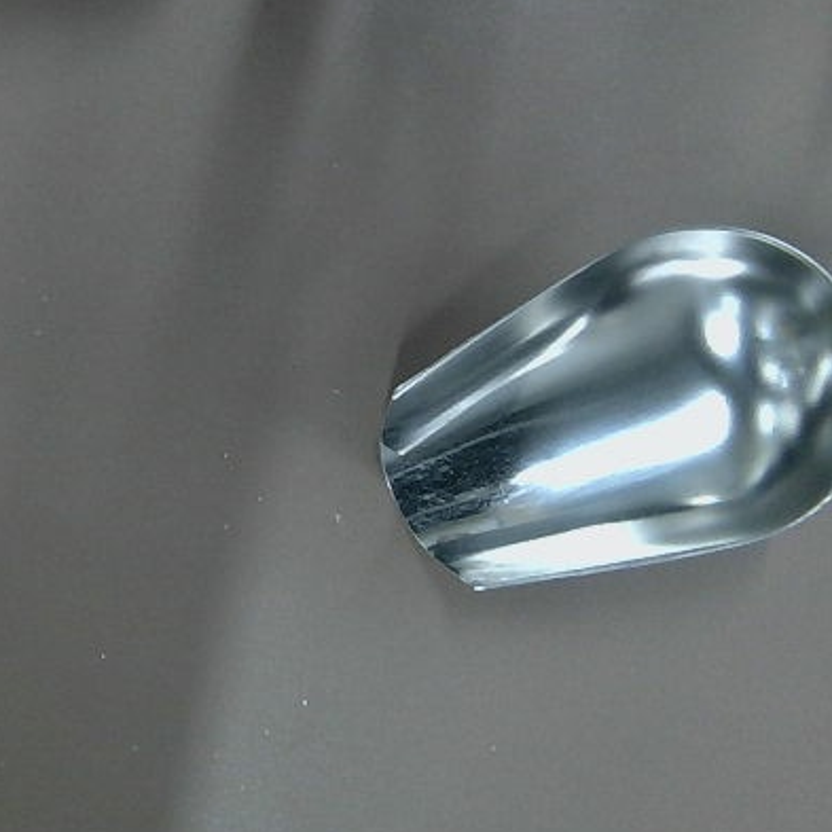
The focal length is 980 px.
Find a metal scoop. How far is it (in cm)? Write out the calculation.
Location: (670, 405)
Edges: (652, 238), (714, 550)
Size in the image = √((714 − 652)² + (550 − 238)²) = 318 px
Actual size ≈ 9.8 cm
Depth = focal length × actual size / size in the image = 980 × 9.8 / 318 = 30.2 cm
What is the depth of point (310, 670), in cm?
33.6
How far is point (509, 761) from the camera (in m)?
0.333
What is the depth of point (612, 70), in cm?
33.8
